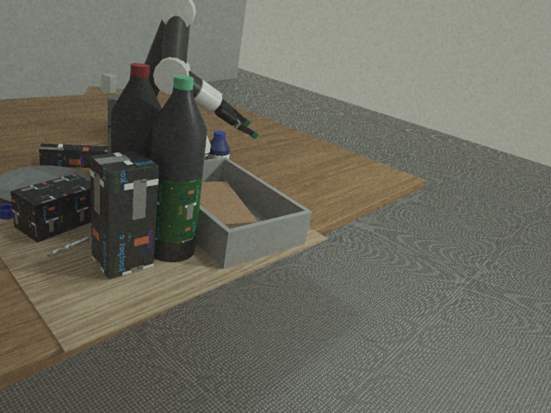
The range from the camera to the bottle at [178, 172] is sixty-nine centimetres.
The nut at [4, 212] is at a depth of seventy-eight centimetres.
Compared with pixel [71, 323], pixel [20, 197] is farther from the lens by fourteen centimetres.
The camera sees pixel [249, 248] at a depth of seventy-nine centimetres.
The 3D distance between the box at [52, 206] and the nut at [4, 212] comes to twelve centimetres.
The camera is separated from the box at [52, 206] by seventy-four centimetres.
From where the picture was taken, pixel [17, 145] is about one hundred ten centimetres away.
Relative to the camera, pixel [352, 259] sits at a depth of two hundred twenty centimetres.
